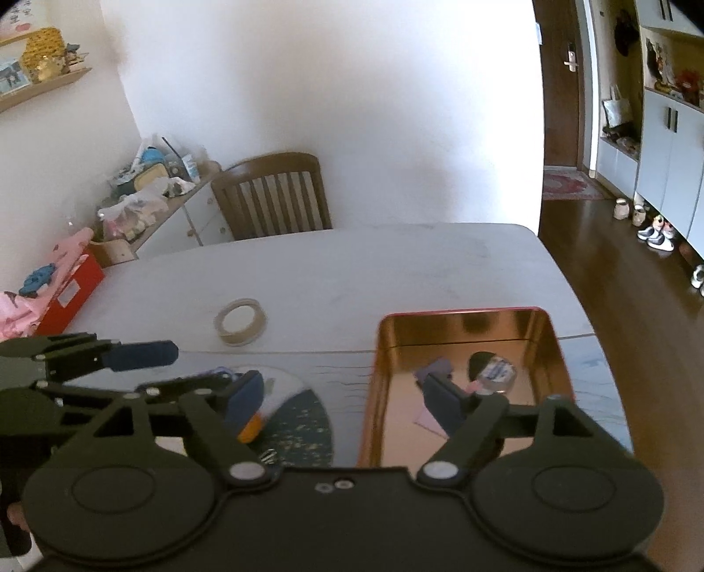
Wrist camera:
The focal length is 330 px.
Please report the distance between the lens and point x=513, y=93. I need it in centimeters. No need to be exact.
85cm
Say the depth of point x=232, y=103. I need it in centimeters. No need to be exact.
101cm
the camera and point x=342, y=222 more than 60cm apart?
yep
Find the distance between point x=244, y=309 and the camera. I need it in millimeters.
463mm
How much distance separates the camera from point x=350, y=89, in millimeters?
944mm
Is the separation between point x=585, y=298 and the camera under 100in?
yep
